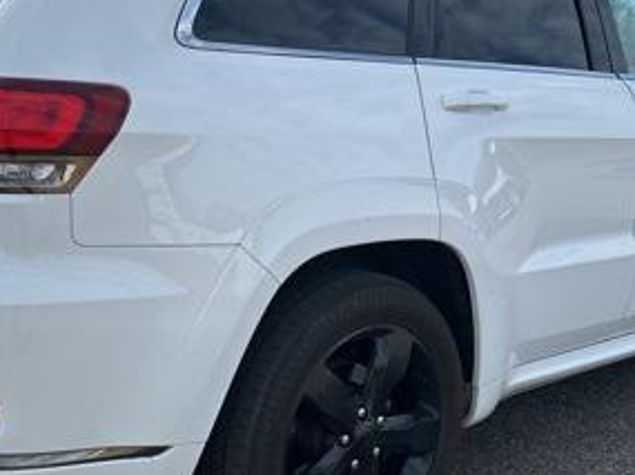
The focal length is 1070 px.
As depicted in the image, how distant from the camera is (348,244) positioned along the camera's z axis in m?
2.68

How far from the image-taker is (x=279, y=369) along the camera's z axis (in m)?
2.58

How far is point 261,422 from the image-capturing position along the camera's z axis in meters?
2.56

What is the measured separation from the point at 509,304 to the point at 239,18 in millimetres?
1228

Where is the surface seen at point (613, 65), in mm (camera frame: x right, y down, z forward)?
(1026, -593, 3753)

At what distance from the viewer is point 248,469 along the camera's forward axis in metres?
2.55

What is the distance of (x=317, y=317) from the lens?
265cm

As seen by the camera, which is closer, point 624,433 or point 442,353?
point 442,353

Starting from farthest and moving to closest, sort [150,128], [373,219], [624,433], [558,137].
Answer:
[624,433], [558,137], [373,219], [150,128]

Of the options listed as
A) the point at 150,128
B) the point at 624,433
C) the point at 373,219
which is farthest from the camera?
the point at 624,433

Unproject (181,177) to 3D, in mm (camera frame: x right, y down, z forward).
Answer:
(-298, -131, 2348)

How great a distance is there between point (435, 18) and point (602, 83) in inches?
32.2

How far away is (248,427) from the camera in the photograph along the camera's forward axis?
2545mm

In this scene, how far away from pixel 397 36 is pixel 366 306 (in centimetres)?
76

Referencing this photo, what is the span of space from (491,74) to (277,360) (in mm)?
1149

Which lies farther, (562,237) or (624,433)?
(624,433)

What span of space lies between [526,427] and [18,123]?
2.72 metres

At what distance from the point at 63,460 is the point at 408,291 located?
41.3 inches

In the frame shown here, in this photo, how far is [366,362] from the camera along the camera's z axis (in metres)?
2.90

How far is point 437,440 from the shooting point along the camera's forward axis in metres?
3.08

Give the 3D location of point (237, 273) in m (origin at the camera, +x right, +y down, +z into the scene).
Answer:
(-0.18, 0.08, 2.44)

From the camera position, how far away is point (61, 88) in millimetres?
2237
